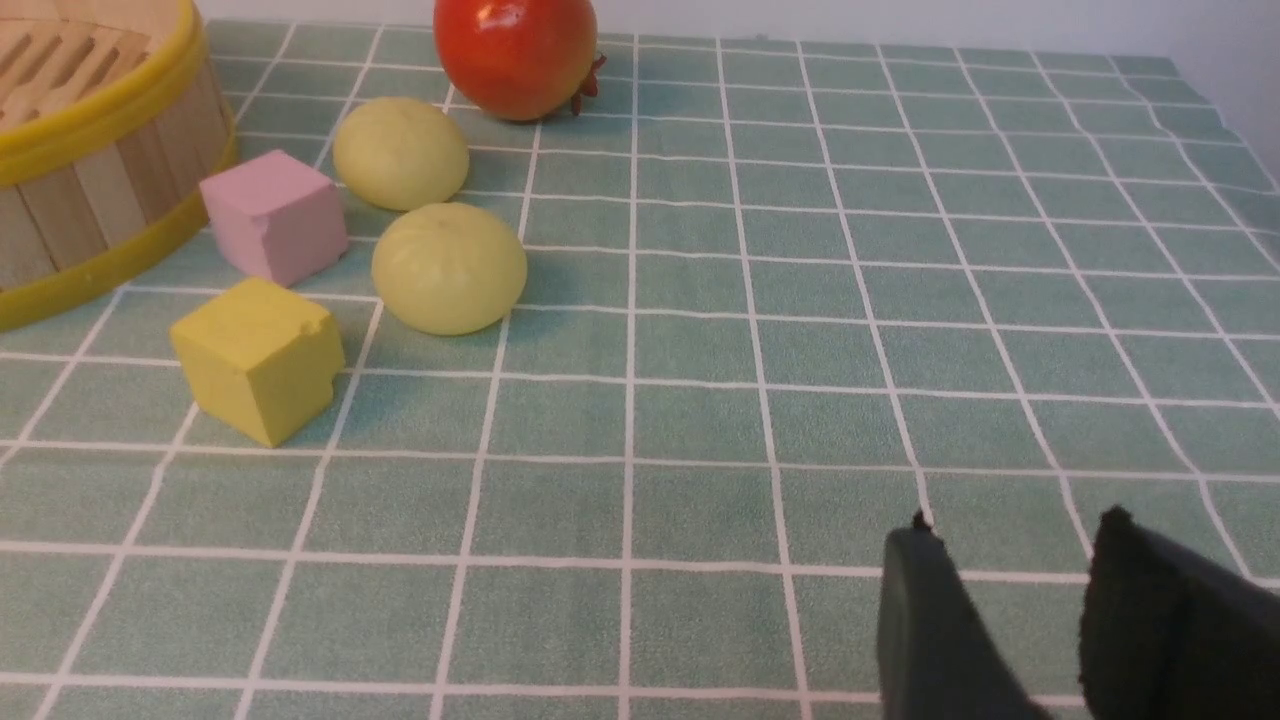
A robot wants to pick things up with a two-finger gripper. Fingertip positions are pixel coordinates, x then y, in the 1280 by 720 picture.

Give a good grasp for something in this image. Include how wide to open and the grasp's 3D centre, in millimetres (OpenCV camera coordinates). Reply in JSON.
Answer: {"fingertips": [[140, 407], [388, 352]], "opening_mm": 79, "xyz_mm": [-132, 1, 310]}

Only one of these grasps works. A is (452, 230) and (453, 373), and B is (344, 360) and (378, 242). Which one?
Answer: A

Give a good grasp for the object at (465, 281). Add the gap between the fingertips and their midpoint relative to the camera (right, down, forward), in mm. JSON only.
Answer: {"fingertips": [[336, 310], [562, 273]], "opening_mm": 86, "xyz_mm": [-79, -33, 350]}

